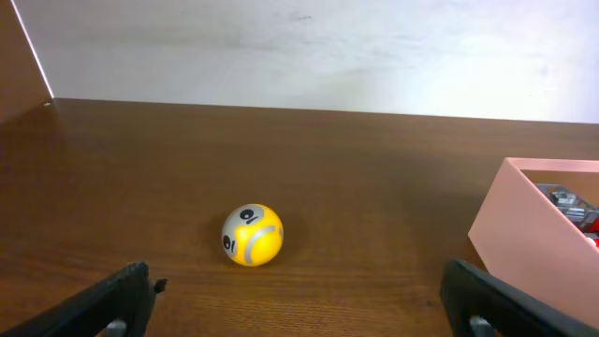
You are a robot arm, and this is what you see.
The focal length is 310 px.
Question: What lateral offset do the fingertips have to make up to be aligned with the box near (537, 253)?
(a) right: 7in
(b) left: 7in
Answer: (a)

Question: Can you tell me the distance from the gripper's fingers to the yellow ball near (253, 228)?
(a) 7in
(b) 4in
Answer: (a)

Question: How far ahead of your fingertips is the box near (537, 253), counting only the way the gripper faces?
(a) 13in
(b) 6in
(c) 9in
(d) 4in
Answer: (d)

